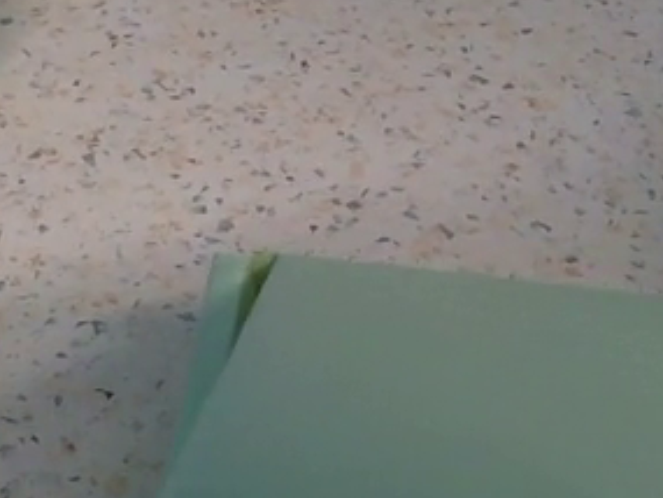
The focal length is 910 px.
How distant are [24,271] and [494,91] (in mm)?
124

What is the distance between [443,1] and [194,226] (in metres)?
0.111

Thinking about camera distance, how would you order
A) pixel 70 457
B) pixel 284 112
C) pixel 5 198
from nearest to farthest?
pixel 70 457, pixel 5 198, pixel 284 112

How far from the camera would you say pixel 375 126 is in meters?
0.221

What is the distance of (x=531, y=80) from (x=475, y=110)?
0.071ft

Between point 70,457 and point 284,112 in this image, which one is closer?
point 70,457

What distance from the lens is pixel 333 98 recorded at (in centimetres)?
22.6

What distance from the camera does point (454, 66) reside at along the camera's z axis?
9.47 inches

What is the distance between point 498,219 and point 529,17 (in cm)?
8.2

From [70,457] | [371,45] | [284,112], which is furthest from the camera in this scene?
[371,45]

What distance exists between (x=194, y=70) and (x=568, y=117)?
94 mm

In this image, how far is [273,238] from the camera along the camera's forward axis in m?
0.193

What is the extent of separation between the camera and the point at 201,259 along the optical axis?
0.187m

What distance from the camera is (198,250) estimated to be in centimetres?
18.8

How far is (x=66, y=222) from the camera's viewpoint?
0.190 m

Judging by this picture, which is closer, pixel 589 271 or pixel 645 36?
pixel 589 271

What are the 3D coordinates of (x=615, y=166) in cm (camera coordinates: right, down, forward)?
(6.8, -1.9, 22.1)

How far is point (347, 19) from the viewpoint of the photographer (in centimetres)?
24.9

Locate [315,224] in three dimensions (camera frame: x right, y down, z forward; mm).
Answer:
(-4, -5, 197)

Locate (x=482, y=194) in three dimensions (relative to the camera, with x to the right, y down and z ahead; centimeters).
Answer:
(3.4, -1.2, 20.9)

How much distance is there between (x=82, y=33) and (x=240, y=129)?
0.053 meters

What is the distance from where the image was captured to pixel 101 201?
195 millimetres
